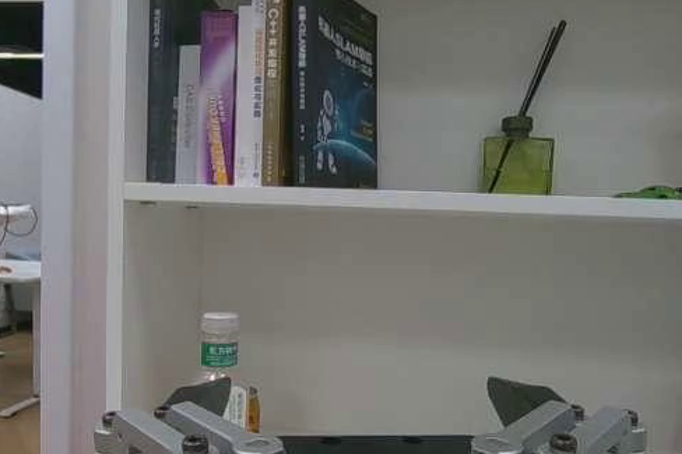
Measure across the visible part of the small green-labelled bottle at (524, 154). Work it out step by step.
Physical size: about 9.0 cm
Opposite edges: (482, 152), (552, 156)
Size in the image = sqrt((552 - 482)^2 + (156 - 152)^2) = 70 px
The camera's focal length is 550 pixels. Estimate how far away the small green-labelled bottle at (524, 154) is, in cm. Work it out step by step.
Depth = focal length * physical size / size in the image = 550 * 9.0 / 70 = 70.7 cm
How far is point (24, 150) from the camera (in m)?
5.13
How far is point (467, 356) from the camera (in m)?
0.79
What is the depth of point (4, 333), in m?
4.91
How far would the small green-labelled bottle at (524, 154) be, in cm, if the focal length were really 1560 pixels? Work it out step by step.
Depth = focal length * physical size / size in the image = 1560 * 9.0 / 70 = 200.6 cm
